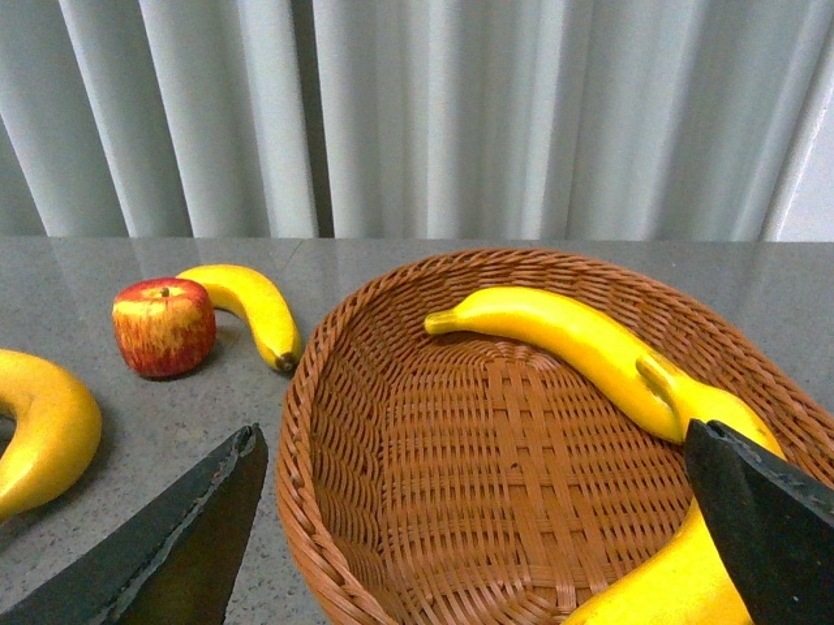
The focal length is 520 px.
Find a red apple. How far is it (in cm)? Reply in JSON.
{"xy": [163, 315], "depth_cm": 35.5}
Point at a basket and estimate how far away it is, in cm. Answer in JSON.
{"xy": [464, 482], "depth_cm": 27.8}
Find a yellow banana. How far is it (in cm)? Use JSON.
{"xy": [682, 586], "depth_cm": 18.0}
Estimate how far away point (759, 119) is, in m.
0.562
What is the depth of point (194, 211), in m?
0.621
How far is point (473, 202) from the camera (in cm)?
63.2
